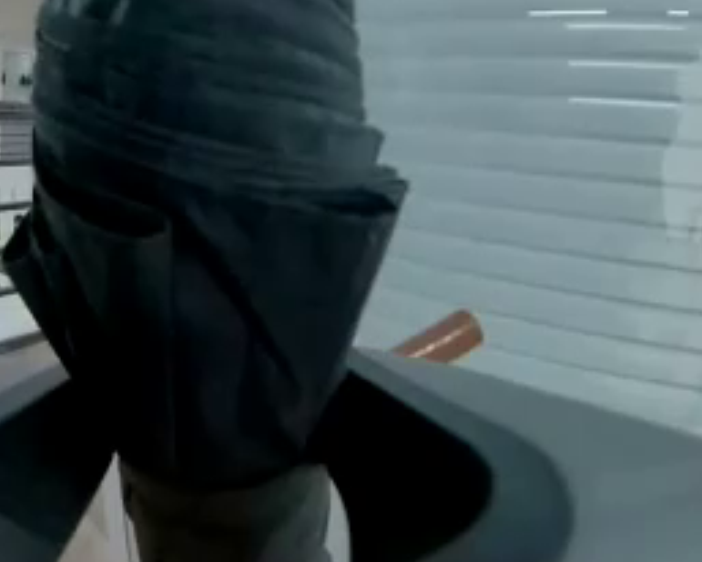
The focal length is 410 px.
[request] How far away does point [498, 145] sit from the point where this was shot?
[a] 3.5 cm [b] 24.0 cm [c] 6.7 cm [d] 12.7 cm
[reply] b
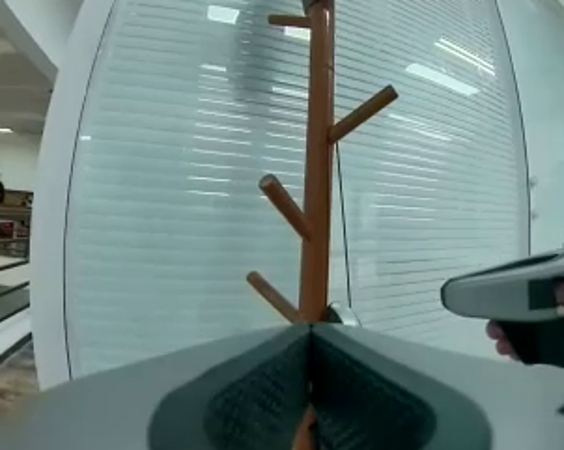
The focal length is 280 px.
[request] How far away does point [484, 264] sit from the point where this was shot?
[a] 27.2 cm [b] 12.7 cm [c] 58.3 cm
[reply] c
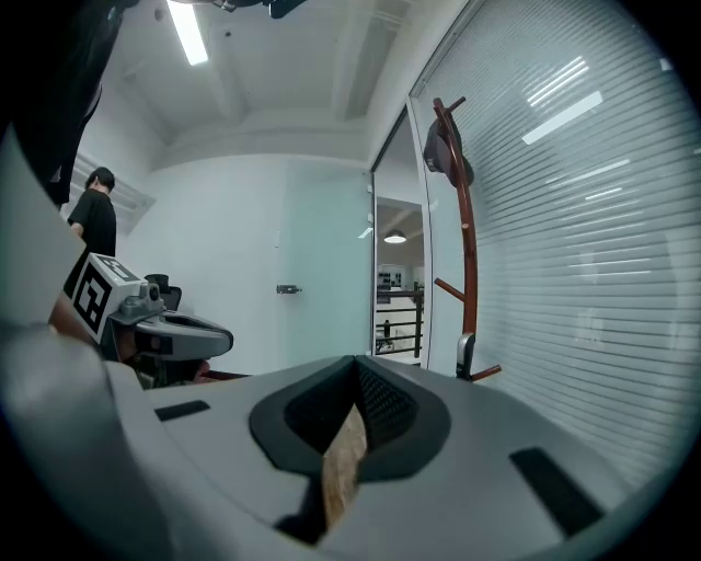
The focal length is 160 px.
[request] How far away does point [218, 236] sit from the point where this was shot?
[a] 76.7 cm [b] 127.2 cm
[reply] b
